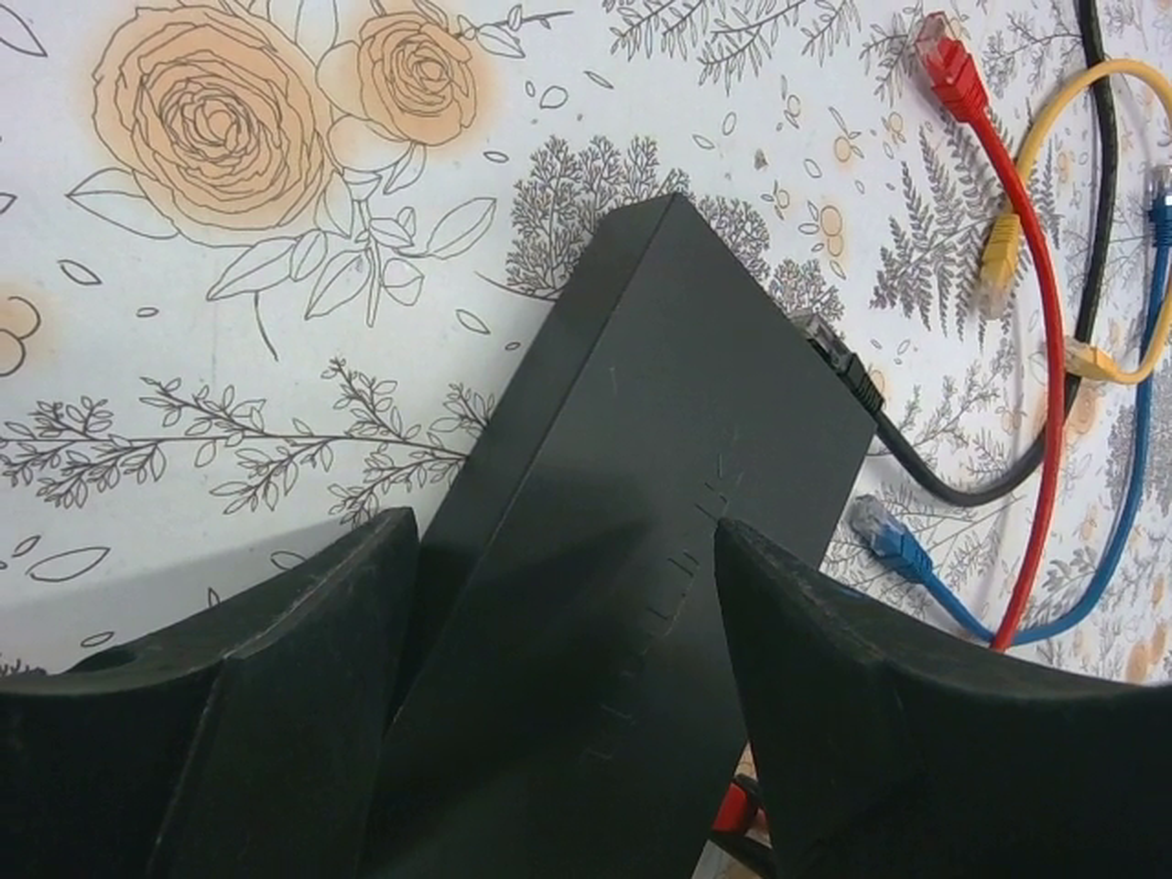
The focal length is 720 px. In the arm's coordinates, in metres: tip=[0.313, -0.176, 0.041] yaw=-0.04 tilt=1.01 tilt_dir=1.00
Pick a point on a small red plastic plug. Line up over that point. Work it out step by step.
Small red plastic plug: at (945, 59)
Going straight down, the gripper lands at: (565, 532)
Offset right in the picture ~ 0.160 m
Offset up in the picture ~ 0.143 m
Picture right, in the arm's axes = (cos(yaw), sin(yaw)) = (cos(-0.04), sin(-0.04)) = (0.999, -0.040)
Picture up, in the arm's axes = (-sin(yaw), cos(yaw)) = (0.040, 0.999)
Move = offset right * picture right + offset up * picture up = 0.160 * (0.999, -0.040) + 0.143 * (0.040, 0.999) = (0.166, 0.136) m
New position = tip + move = (0.313, -0.176) + (0.166, 0.136) = (0.479, -0.040) m
Length of the move = sqrt(0.166**2 + 0.136**2) = 0.215 m
Lined up before the move (within 0.02 m)? 0.215 >= 0.02, so no
